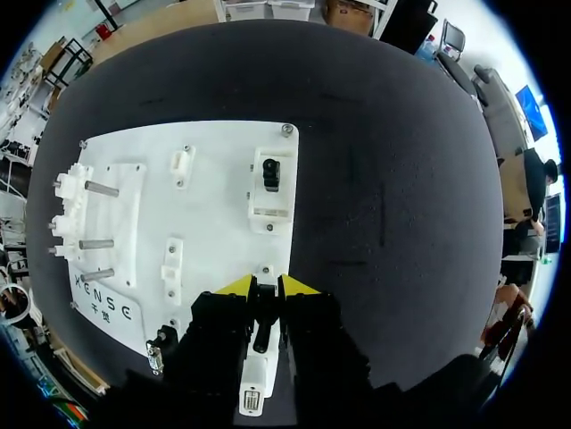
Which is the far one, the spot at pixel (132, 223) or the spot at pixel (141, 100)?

Given the spot at pixel (132, 223) and the spot at pixel (141, 100), the farther one from the lens is the spot at pixel (141, 100).

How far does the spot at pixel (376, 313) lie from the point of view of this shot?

The spot at pixel (376, 313) has a depth from the camera of 14.3 centimeters.

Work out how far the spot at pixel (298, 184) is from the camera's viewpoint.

Seen from the camera, the spot at pixel (298, 184) lies at a depth of 15.5 centimeters.

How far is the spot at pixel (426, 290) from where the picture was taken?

Seen from the camera, the spot at pixel (426, 290) lies at a depth of 14.4 centimeters.

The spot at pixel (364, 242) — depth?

The spot at pixel (364, 242) is at a depth of 15.0 centimeters.

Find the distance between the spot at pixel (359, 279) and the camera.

From the look of it, the spot at pixel (359, 279) is 14.7 centimeters from the camera.

